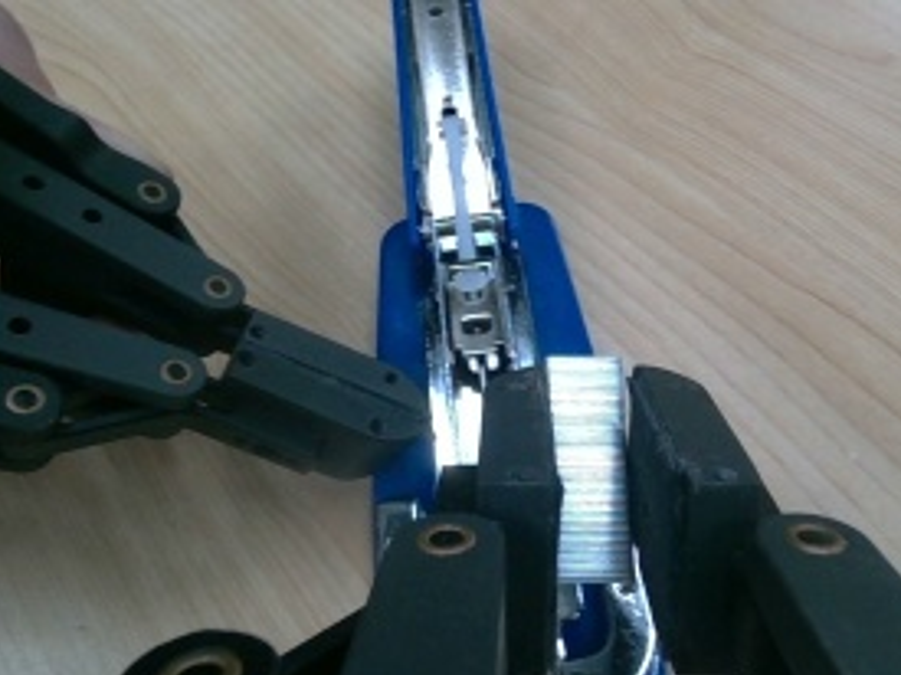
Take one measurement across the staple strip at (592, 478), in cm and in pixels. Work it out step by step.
Physical size ≈ 3.0 cm
Edges: (585, 358), (599, 580)
Apparent size = √((599 − 585)² + (580 − 358)²) = 222 px
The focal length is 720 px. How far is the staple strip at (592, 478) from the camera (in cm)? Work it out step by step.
Depth = focal length × physical size ÷ apparent size = 720 × 3.0 ÷ 222 = 9.7 cm
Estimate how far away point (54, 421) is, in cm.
10.8
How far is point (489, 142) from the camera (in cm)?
17.8
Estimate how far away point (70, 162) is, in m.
0.13
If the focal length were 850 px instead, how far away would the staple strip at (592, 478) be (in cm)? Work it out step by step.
Depth = focal length × physical size ÷ apparent size = 850 × 3.0 ÷ 222 = 11.5 cm
